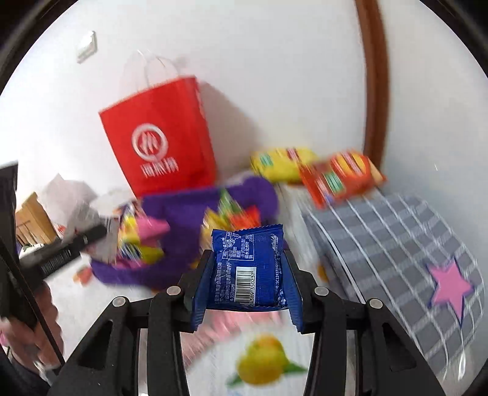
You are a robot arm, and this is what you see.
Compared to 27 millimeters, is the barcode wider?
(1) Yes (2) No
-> (2) No
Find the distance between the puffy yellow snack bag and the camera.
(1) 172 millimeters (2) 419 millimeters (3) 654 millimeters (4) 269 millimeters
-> (2) 419 millimeters
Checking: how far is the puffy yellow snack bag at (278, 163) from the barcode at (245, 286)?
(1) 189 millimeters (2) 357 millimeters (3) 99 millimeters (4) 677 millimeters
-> (2) 357 millimeters
